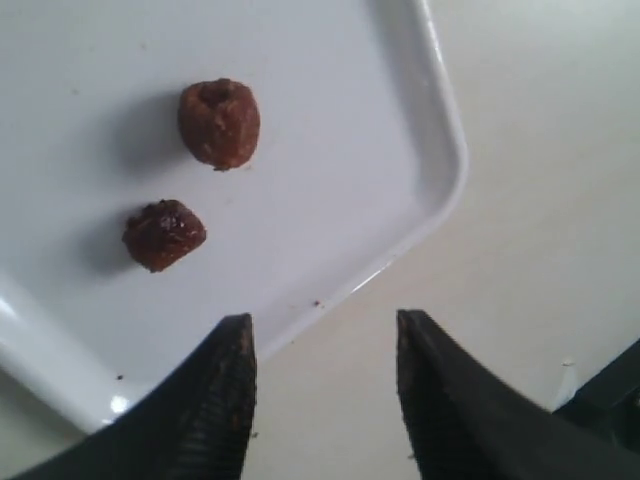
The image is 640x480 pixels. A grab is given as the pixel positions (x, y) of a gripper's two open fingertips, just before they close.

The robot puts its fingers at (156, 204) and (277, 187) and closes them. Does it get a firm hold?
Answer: No

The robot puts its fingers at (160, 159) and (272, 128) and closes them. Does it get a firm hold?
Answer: Yes

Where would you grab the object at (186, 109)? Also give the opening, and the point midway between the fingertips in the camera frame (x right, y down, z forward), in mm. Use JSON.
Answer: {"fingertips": [[144, 126], [273, 112]], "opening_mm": 45, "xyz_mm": [-36, -33, 167]}

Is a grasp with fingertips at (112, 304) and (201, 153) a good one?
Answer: No

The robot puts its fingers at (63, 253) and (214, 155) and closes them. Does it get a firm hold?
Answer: No

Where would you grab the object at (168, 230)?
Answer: [[123, 186], [191, 266]]

